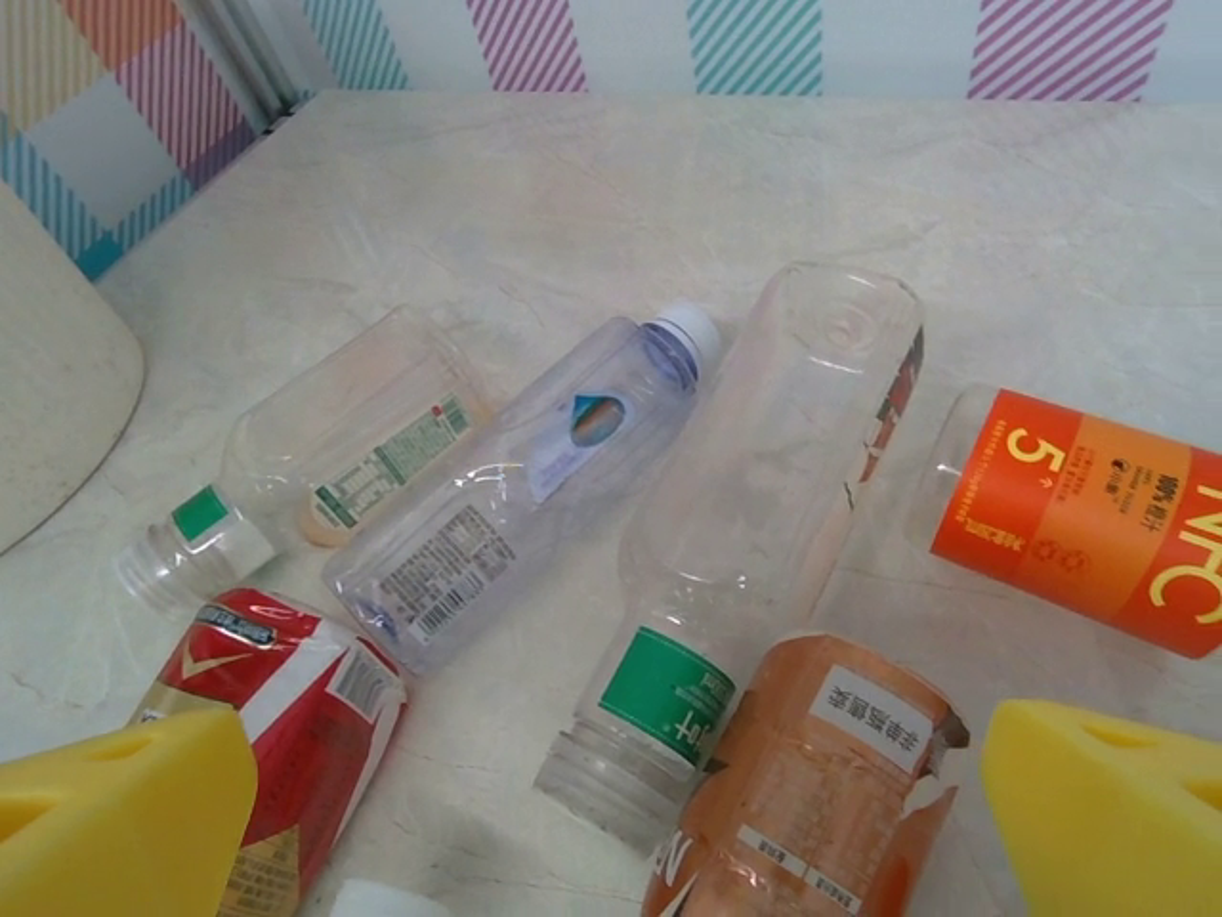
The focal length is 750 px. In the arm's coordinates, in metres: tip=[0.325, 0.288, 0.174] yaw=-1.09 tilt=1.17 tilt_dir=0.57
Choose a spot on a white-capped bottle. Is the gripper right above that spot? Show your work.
White-capped bottle: at (440, 564)
Going straight down, the gripper lands at: (710, 902)
Error right in the image ≈ -0.080 m
Error up in the image ≈ 0.102 m
Image right, in the arm's axes = (cos(yaw), sin(yaw)) = (cos(-1.09), sin(-1.09)) = (0.462, -0.887)
Image up, in the arm's axes = (-sin(yaw), cos(yaw)) = (0.887, 0.462)
Move = error right × image right + error up × image up = -0.080 × (0.462, -0.887) + 0.102 × (0.887, 0.462) = (0.054, 0.118) m
New position = tip + move = (0.325, 0.288) + (0.054, 0.118) = (0.379, 0.406) m
Length of the move = √(0.054² + 0.118²) = 0.130 m
Lined up (within 0.02 m)? 0.130 ≥ 0.02, so no
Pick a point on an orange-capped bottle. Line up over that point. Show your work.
Orange-capped bottle: at (1075, 507)
Going straight down, the gripper lands at: (710, 902)
Error right in the image ≈ 0.111 m
Error up in the image ≈ 0.091 m
Image right, in the arm's axes = (cos(yaw), sin(yaw)) = (cos(-1.09), sin(-1.09)) = (0.462, -0.887)
Image up, in the arm's axes = (-sin(yaw), cos(yaw)) = (0.887, 0.462)
Move = error right × image right + error up × image up = 0.111 × (0.462, -0.887) + 0.091 × (0.887, 0.462) = (0.132, -0.056) m
New position = tip + move = (0.325, 0.288) + (0.132, -0.056) = (0.457, 0.232) m
Length of the move = √(0.132² + (-0.056)²) = 0.143 m
Lined up before moving (within 0.02 m)? 0.143 ≥ 0.02, so no
